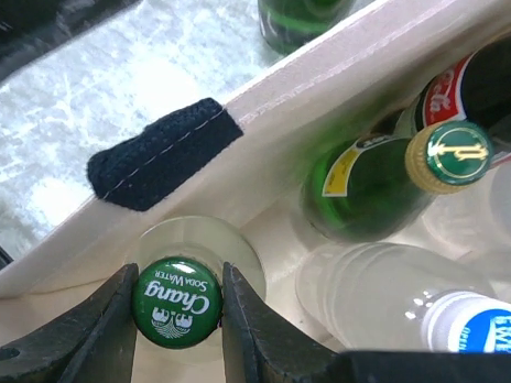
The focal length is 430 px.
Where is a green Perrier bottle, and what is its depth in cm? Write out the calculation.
Pixel: (373, 185)
Endpoints: (372, 135), (419, 213)
Size in the image = sqrt((419 - 372)^2 + (213 - 135)^2) = 91 px
Real size: about 4.7 cm
Distance from the camera = focal length * real size / size in the image = 430 * 4.7 / 91 = 22.2 cm
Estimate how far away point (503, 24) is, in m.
0.18
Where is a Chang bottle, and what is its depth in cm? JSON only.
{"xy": [182, 273], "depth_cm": 12.1}
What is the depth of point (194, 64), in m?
0.36
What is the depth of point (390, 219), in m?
0.23
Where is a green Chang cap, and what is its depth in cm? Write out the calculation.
Pixel: (448, 155)
Endpoints: (438, 123), (460, 188)
Size in the image = sqrt((460 - 438)^2 + (188 - 123)^2) = 69 px
Real size: about 2.6 cm
Distance from the camera = focal length * real size / size in the image = 430 * 2.6 / 69 = 16.2 cm
